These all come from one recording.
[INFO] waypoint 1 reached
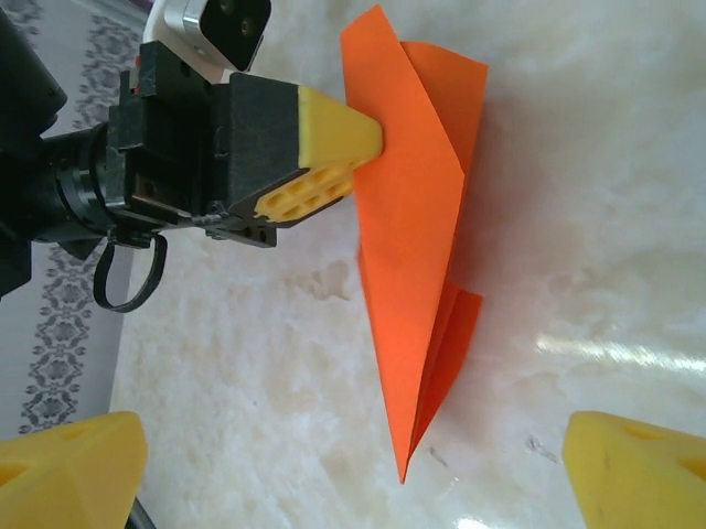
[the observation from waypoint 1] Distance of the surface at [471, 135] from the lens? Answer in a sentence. From the lens, the surface at [471, 135] is about 6.6 inches away.
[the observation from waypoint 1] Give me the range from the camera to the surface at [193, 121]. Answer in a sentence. From the lens, the surface at [193, 121] is about 6.9 inches away.
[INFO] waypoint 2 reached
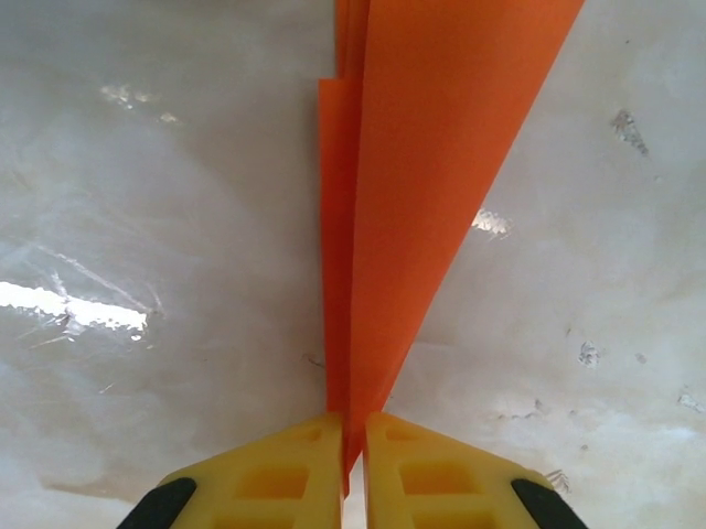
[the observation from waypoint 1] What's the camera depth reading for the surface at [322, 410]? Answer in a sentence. The estimated depth of the surface at [322, 410] from the camera is 11.0 inches.
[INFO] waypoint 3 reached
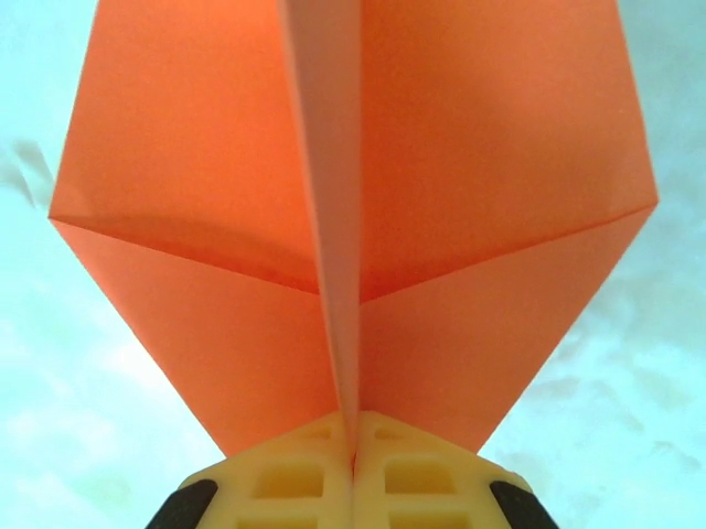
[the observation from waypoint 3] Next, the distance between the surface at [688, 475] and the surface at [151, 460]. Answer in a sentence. The surface at [688, 475] and the surface at [151, 460] are 7.4 inches apart.
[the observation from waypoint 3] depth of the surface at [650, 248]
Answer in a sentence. The surface at [650, 248] lies at roughly 5.2 inches from the camera.
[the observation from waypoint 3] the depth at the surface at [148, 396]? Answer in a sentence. The range from the camera to the surface at [148, 396] is 6.0 inches.
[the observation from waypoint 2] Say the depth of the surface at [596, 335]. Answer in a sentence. Relative to the camera, the surface at [596, 335] sits at a depth of 4.2 inches.
